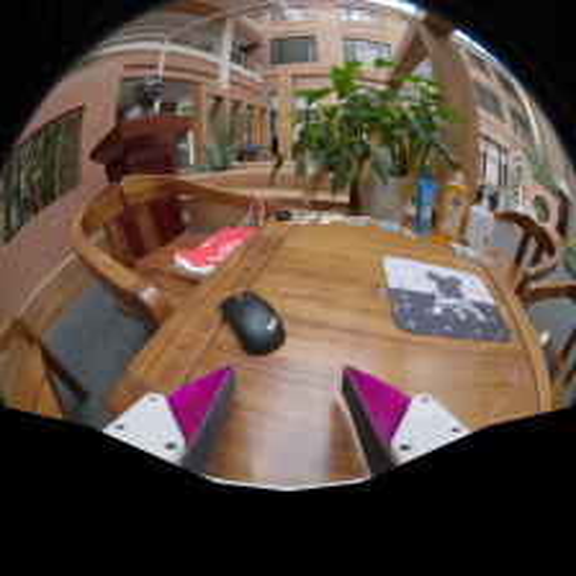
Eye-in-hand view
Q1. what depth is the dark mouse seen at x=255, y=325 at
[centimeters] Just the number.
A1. 24.8

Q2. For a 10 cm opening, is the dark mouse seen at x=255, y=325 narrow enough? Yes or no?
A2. Yes.

